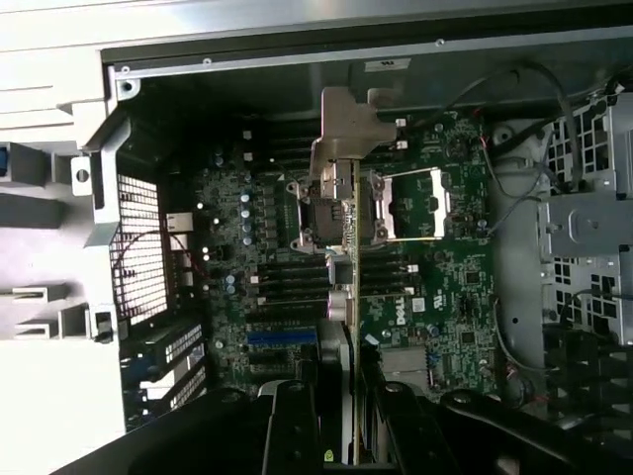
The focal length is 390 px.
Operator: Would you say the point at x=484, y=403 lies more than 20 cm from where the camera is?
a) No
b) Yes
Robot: a)
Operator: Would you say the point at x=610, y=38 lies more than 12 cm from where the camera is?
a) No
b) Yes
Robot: b)
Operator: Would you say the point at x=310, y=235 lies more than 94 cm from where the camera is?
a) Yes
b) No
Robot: b)
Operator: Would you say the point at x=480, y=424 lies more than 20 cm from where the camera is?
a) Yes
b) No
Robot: b)
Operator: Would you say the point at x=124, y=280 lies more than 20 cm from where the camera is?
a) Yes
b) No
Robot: a)
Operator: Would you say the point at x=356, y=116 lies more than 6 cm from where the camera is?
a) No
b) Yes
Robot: b)
